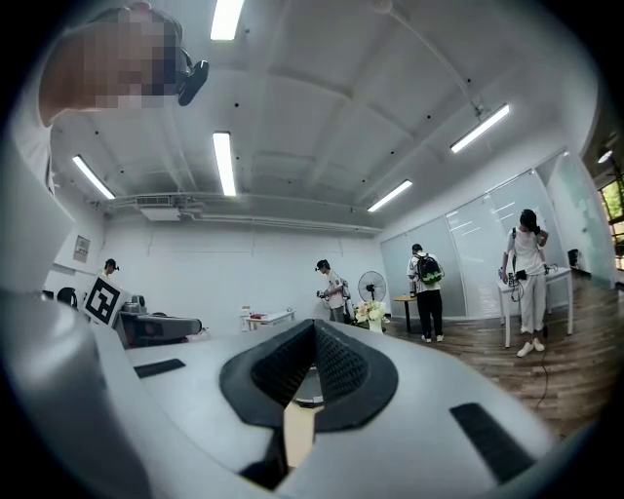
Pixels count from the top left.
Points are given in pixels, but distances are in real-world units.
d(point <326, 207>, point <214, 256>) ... 329 cm
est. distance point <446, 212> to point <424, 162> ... 133 cm
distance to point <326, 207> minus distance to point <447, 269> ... 157 cm
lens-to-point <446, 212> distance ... 270 cm
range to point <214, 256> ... 305 cm
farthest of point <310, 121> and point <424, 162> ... point <424, 162>
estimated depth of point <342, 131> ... 222 cm
